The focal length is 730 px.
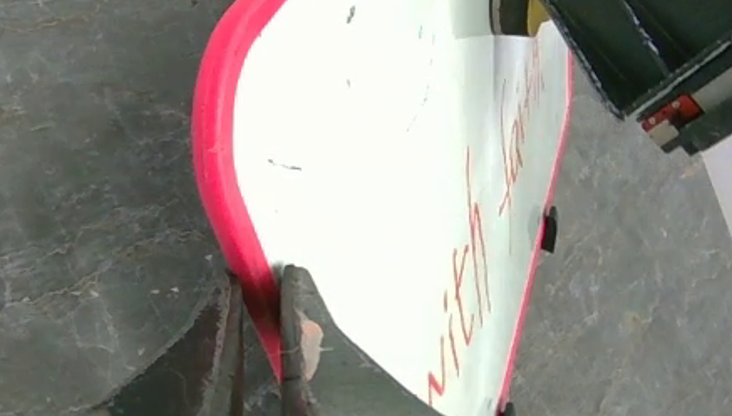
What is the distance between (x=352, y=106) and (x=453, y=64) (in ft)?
0.30

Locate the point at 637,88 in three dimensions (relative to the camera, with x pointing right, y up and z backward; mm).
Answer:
(94, 42, -268)

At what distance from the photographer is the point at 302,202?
0.492ft

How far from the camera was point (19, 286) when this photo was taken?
287 mm

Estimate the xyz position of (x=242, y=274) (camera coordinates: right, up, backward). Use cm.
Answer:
(-2.3, -1.2, -13.2)

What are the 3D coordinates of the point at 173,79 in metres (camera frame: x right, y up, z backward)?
(-0.102, 0.067, -0.371)

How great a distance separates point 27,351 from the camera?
282 millimetres

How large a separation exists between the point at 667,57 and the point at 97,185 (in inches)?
9.37

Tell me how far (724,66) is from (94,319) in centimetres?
25.8

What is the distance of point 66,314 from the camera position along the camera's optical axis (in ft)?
0.98

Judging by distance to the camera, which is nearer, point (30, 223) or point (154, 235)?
point (30, 223)

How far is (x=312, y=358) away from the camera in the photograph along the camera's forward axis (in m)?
0.10

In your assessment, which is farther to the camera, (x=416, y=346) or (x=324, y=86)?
(x=416, y=346)

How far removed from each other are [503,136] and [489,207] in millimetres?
35

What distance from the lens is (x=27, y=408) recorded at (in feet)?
0.91

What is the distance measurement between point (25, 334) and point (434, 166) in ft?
0.59

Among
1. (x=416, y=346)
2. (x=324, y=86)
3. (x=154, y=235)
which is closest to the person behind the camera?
(x=324, y=86)

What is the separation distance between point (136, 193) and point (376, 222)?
0.18 metres

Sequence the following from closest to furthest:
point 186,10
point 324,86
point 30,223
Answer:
point 324,86 → point 30,223 → point 186,10

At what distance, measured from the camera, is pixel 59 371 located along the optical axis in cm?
28.9

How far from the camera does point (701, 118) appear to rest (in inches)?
9.73

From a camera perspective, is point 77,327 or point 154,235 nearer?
point 77,327

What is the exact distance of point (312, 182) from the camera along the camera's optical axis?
0.15 m
